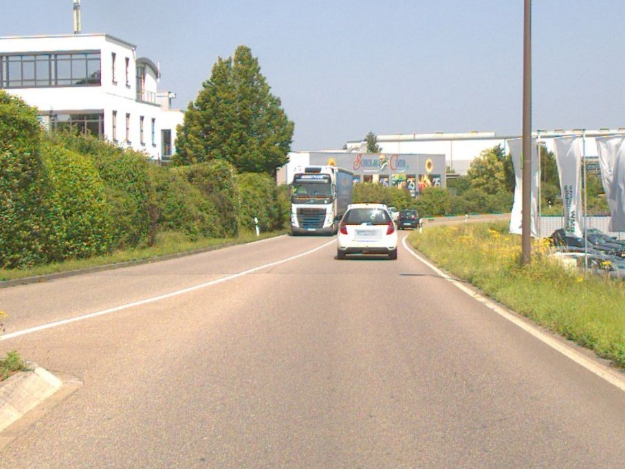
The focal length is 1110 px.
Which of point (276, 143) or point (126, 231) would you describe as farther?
point (276, 143)

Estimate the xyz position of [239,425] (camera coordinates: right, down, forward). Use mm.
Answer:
(-493, 1228, 7577)

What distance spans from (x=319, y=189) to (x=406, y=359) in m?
55.8

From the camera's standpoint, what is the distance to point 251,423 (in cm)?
757

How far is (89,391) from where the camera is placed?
8.76 metres

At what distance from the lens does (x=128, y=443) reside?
705 cm

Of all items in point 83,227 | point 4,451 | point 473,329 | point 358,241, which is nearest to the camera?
point 4,451

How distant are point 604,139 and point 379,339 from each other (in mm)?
31291

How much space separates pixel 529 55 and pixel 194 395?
38.7 feet

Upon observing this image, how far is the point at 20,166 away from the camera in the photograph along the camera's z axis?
24.5 metres

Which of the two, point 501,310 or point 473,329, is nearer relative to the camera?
point 473,329

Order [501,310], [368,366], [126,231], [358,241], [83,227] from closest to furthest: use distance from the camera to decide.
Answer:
[368,366] → [501,310] → [83,227] → [358,241] → [126,231]

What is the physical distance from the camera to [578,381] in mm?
9548

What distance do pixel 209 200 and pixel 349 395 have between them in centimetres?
3981

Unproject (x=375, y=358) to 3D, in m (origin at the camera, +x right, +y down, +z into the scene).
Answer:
(0.61, 1.14, 10.80)

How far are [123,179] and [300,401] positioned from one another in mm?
26944

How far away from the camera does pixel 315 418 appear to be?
7814 mm

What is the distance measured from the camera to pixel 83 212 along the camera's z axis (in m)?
29.5

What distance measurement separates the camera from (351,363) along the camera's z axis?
1039 cm

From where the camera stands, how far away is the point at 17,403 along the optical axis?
796 cm

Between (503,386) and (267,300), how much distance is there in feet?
29.1

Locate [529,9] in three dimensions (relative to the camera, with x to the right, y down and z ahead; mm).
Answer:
(3662, -3620, 18610)

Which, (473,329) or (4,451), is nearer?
(4,451)
